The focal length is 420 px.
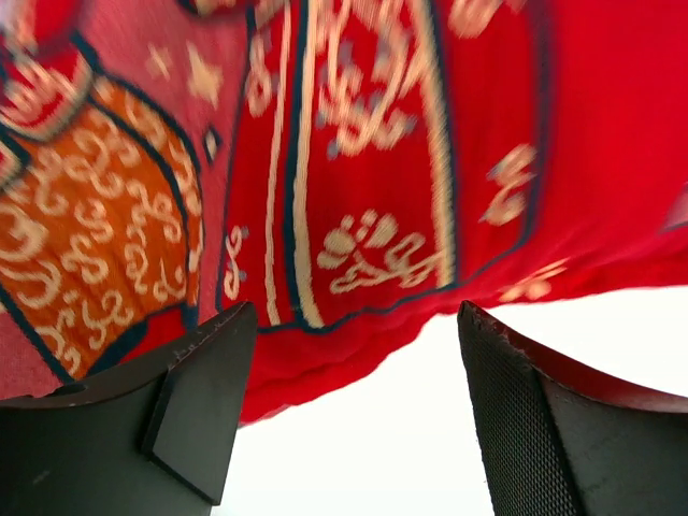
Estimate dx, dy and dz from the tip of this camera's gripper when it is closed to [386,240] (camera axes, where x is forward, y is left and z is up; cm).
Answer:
(1.7, -1.4, 2.6)

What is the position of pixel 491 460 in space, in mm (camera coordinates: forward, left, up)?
(112, -38, -54)

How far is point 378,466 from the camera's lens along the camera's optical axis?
0.32 metres

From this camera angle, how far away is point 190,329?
0.26m

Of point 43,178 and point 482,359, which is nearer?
point 482,359

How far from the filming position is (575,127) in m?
0.15

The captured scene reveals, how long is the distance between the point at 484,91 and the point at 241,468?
0.29 metres

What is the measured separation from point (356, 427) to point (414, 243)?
7.97 inches

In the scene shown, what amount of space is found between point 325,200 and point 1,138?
13.8 centimetres

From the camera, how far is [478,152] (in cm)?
15.6

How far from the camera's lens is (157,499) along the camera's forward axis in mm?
80

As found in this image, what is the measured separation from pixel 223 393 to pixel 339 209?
80mm

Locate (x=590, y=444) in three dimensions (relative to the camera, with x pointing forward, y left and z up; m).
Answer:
(0.064, -0.037, -0.028)

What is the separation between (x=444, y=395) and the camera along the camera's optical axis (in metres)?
0.33

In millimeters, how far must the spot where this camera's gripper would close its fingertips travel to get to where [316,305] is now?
38

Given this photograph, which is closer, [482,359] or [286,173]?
[482,359]

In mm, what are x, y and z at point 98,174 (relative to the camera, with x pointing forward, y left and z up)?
(192, 116, 39)

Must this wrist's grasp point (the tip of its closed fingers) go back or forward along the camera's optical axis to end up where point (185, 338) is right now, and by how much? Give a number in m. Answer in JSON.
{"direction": "back", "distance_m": 0.040}

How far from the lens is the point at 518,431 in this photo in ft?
0.30

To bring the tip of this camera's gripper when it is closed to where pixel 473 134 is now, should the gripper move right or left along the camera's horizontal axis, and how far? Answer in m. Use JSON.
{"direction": "right", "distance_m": 0.044}

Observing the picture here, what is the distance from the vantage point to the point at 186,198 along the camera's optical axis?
8.23 inches

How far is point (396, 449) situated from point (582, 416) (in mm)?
285

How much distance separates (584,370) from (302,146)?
4.63 inches

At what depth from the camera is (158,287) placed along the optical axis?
0.24 m

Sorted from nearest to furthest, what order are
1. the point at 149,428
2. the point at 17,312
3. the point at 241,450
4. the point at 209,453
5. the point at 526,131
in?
the point at 149,428
the point at 209,453
the point at 526,131
the point at 17,312
the point at 241,450

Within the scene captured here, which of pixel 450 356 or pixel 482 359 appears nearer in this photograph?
pixel 482 359

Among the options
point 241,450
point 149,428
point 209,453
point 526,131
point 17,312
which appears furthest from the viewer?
point 241,450
